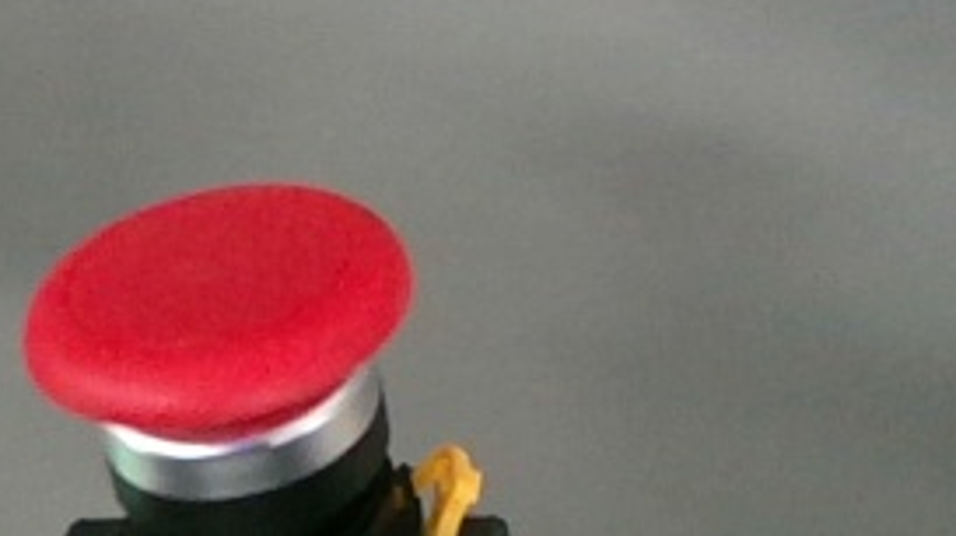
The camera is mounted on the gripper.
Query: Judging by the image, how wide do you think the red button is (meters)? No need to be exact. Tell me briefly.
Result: About 0.04 meters across.
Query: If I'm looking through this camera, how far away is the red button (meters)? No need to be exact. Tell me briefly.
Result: Maybe 0.13 meters.
